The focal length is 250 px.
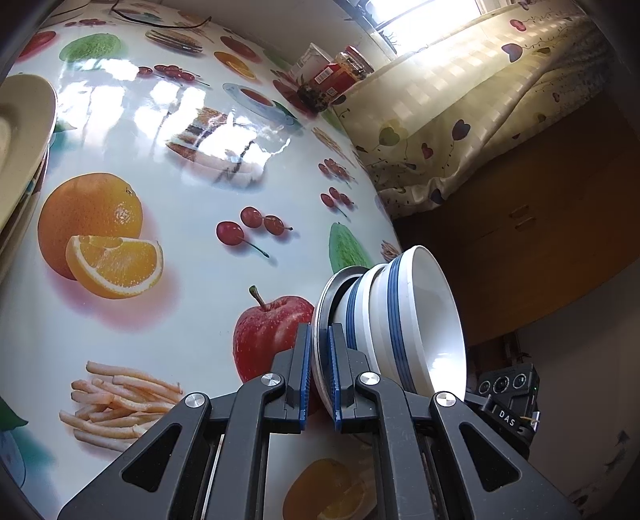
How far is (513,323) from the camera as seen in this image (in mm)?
722

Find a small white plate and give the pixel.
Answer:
(320, 304)

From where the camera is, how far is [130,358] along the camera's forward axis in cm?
8.1

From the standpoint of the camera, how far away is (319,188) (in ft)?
0.867

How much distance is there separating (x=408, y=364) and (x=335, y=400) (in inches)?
1.67

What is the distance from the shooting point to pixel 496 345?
3.237ft

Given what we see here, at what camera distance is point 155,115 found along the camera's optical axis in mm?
131

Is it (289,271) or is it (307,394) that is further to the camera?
(289,271)

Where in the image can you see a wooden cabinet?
(540,220)

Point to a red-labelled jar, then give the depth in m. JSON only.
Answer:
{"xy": [340, 76], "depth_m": 0.314}

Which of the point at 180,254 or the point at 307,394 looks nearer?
the point at 307,394

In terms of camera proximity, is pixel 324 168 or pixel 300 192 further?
pixel 324 168

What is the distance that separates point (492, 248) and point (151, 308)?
41.10 inches

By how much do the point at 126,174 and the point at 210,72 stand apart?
20.1 centimetres

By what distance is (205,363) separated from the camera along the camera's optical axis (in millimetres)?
109

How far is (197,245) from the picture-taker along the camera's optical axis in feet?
0.430

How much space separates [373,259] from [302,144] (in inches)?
6.62

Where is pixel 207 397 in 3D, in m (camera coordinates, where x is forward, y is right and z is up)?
(0.067, -0.036, -0.042)

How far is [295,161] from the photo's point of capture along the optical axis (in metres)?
0.250

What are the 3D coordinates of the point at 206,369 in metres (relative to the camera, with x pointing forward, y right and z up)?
(0.108, -0.057, -0.051)

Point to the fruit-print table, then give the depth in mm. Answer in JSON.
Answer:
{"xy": [180, 248], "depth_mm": 122}
